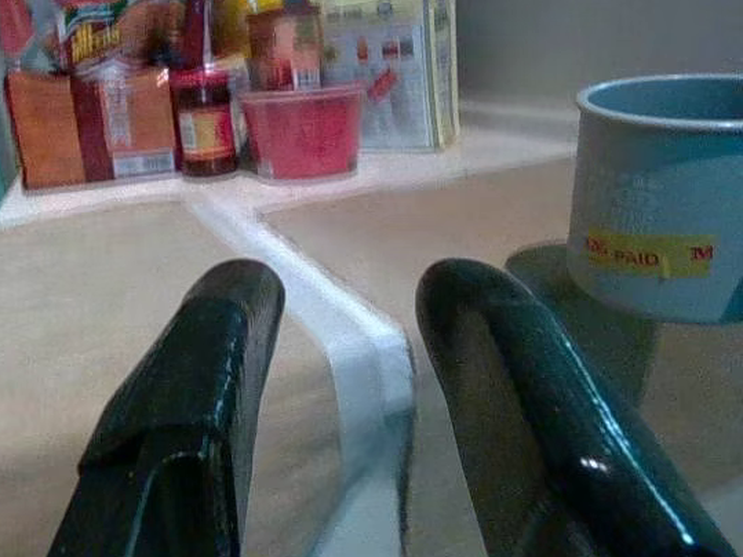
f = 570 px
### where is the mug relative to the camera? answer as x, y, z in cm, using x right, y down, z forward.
(13.4, 0.0, 21.6)

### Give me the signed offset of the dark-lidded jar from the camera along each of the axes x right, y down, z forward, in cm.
(-10.7, -14.0, 57.3)

